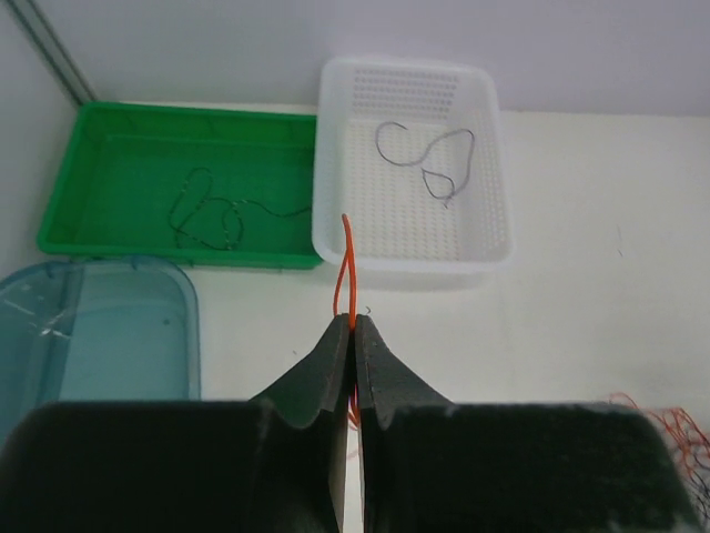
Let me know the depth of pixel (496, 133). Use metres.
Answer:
About 0.625 m
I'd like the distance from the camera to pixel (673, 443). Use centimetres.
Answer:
About 56.5 cm
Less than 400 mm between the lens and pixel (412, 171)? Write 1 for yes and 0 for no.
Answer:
0
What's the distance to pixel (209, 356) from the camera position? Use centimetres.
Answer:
About 58.6 cm
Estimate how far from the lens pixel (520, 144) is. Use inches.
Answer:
About 29.7 in
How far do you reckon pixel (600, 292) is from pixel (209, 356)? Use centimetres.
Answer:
About 58.5 cm
